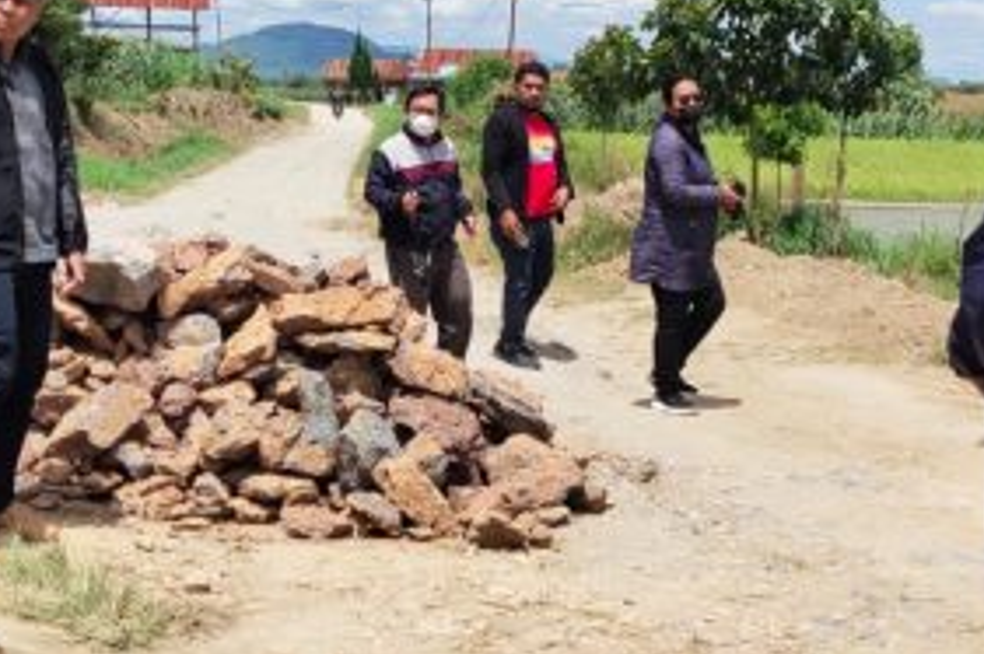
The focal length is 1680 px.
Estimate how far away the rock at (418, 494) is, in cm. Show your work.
Edge pixels: (386, 458), (442, 532)
True span ≈ 34.2 cm
Apparent span = √((442 − 386)² + (532 − 458)²) = 93 px
Depth = focal length × true span ÷ apparent span = 1680 × 34.2 ÷ 93 = 617.8 cm
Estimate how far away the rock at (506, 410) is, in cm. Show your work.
Edge pixels: (467, 384), (555, 428)
True span ≈ 41.5 cm
Apparent span = √((555 − 467)² + (428 − 384)²) = 98 px
Depth = focal length × true span ÷ apparent span = 1680 × 41.5 ÷ 98 = 711.4 cm
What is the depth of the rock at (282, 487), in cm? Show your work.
Edge pixels: (234, 485), (321, 493)
True span ≈ 32.2 cm
Apparent span = √((321 − 234)² + (493 − 485)²) = 87 px
Depth = focal length × true span ÷ apparent span = 1680 × 32.2 ÷ 87 = 621.8 cm
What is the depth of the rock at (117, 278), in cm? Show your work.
Edge pixels: (76, 287), (162, 287)
True span ≈ 36.8 cm
Apparent span = 162 − 76 = 86 px
Depth = focal length × true span ÷ apparent span = 1680 × 36.8 ÷ 86 = 718.9 cm
